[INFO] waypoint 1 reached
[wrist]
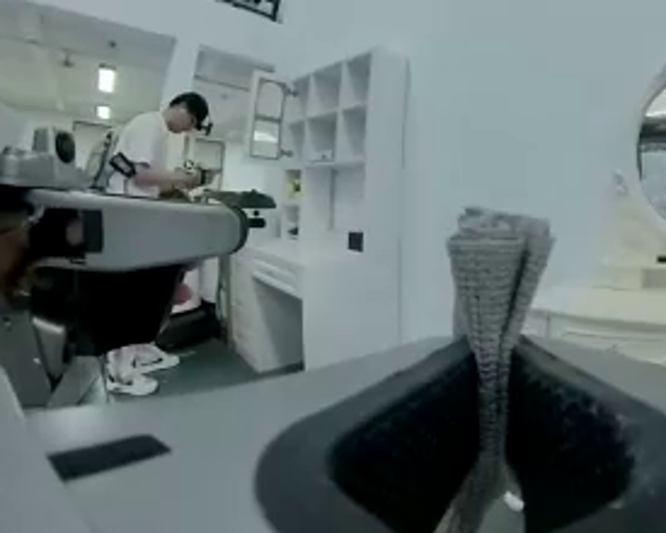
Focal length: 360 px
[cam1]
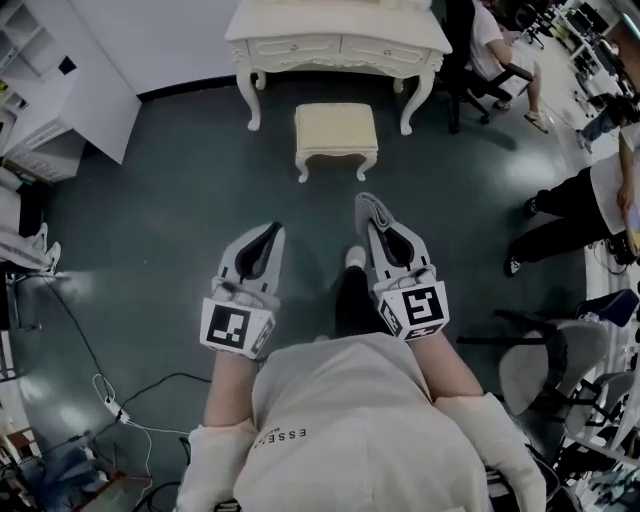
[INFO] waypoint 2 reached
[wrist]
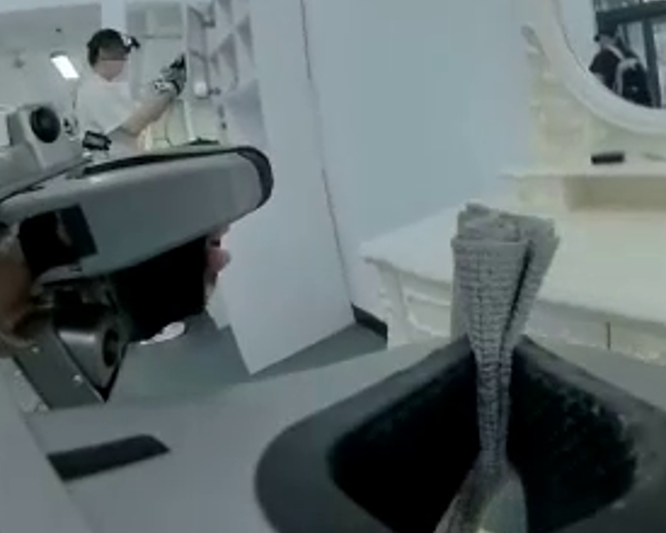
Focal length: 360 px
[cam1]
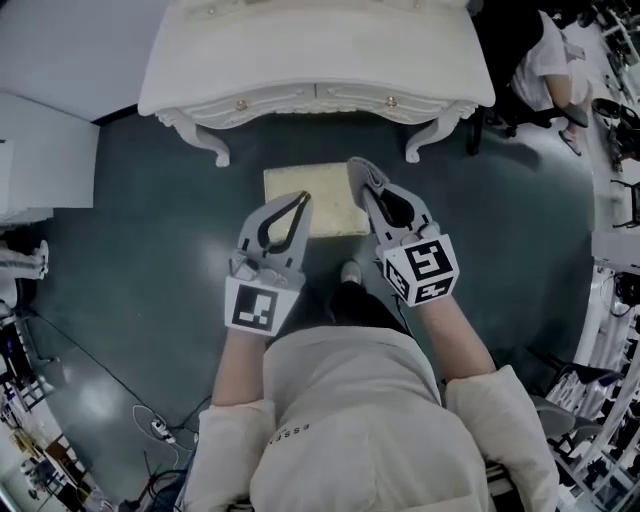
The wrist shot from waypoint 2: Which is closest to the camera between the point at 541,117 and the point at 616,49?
The point at 616,49.
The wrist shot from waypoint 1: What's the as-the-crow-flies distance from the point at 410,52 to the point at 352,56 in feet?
1.1 ft.
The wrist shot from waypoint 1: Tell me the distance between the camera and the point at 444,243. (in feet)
6.0 ft.
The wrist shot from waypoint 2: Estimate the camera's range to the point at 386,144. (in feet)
4.2 ft.
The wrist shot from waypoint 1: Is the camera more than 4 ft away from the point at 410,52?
Yes.
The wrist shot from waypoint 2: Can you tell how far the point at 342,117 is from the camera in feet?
4.9 ft.
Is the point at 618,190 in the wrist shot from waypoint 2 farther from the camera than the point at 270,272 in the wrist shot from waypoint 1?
No.
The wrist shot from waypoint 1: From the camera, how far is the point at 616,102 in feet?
3.2 ft.
